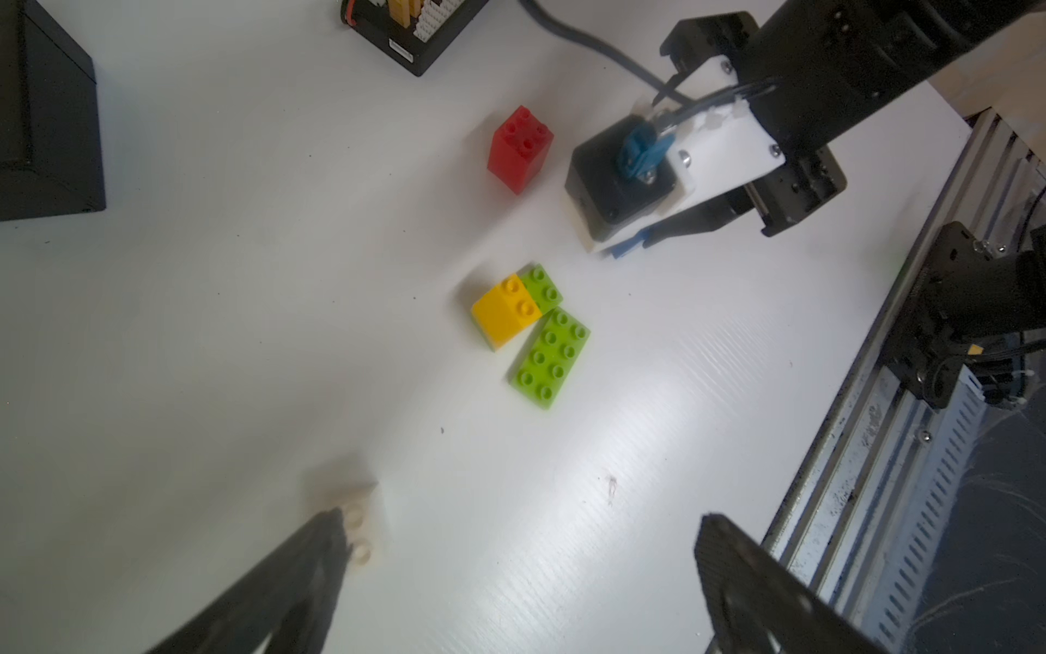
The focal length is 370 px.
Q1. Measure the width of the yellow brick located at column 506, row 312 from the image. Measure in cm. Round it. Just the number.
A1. 4

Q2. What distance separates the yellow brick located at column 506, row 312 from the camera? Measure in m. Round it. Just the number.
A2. 0.23

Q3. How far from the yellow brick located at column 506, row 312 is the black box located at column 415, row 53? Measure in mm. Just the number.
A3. 197

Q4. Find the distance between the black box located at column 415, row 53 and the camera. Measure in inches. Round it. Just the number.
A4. 11

